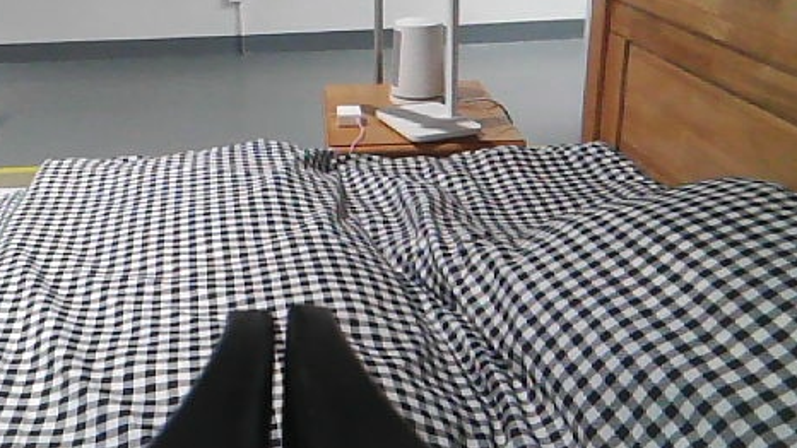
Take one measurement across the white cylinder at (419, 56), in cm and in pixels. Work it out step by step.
Actual span ≈ 18.6 cm
Endpoints: (419, 17), (419, 100)
Span in the image = 100 - 17 = 83 px
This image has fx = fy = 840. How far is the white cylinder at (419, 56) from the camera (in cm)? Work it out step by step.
Depth = focal length * actual span / span in the image = 840 * 18.6 / 83 = 188.2 cm
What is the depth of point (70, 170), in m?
1.42
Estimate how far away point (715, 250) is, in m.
0.79
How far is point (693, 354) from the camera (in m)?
0.70
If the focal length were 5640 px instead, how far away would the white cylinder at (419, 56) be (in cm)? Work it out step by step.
Depth = focal length * actual span / span in the image = 5640 * 18.6 / 83 = 1263.9 cm
